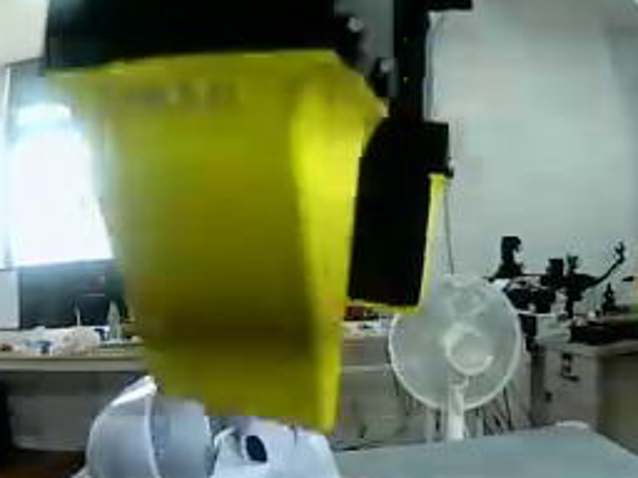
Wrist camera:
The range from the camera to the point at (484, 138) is two hundred eighty-seven centimetres.
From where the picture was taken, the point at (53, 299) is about two hundred forty-eight centimetres away.
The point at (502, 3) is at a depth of two hundred eighty-five centimetres.
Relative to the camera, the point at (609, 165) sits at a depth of two hundred eighty-six centimetres.
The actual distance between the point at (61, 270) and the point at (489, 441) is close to two hundred forty-six centimetres.
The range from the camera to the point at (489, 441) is sixty-four centimetres.
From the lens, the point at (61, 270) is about two hundred fifty-one centimetres away.
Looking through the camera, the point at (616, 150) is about two hundred eighty-six centimetres away.
